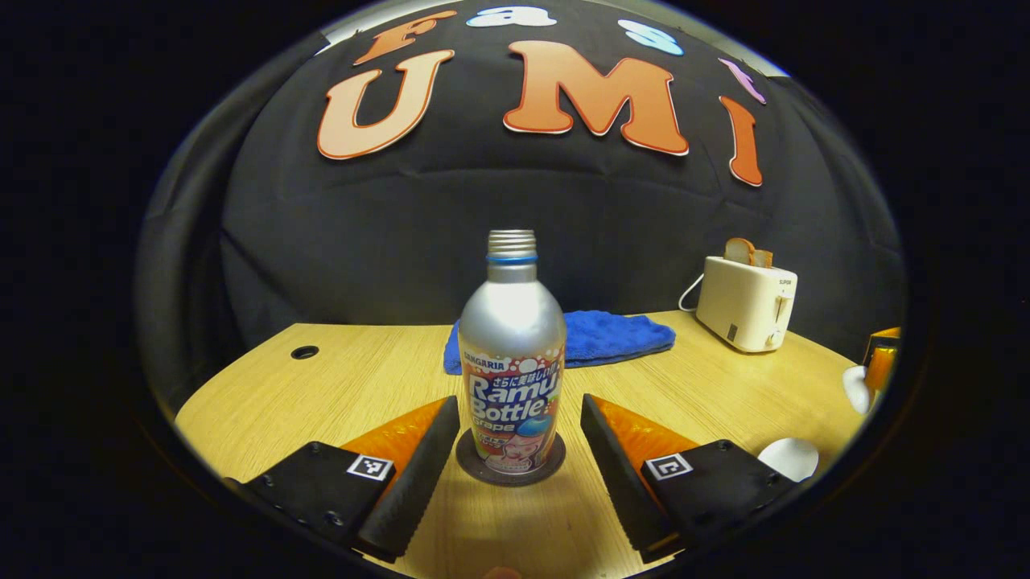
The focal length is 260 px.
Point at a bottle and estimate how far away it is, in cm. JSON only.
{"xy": [512, 362], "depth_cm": 11.2}
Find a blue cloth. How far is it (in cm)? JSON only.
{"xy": [599, 338], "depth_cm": 34.5}
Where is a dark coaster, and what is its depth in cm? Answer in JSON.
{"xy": [513, 479], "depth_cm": 13.9}
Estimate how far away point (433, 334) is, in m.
0.416
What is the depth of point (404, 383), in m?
0.272
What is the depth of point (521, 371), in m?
0.114
